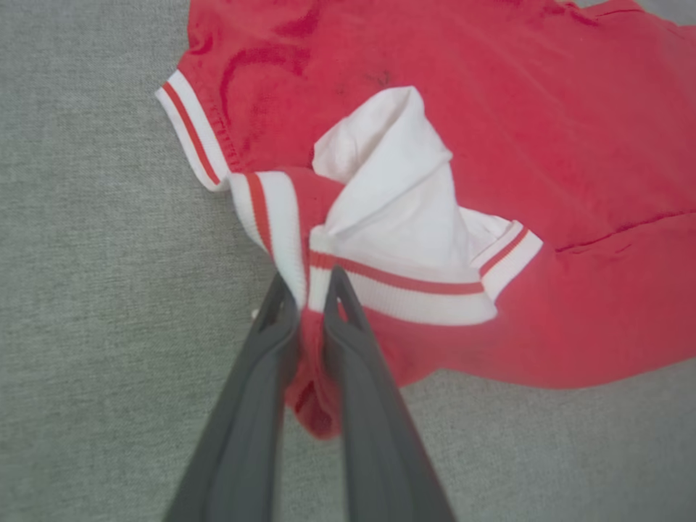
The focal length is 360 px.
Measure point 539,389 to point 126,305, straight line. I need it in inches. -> About 7.6 in apart.
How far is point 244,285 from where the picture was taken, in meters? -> Somewhere near 0.147 m.
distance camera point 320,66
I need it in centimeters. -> Somewhere near 17.2 cm.
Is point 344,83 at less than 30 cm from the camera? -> yes
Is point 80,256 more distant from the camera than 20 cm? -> no
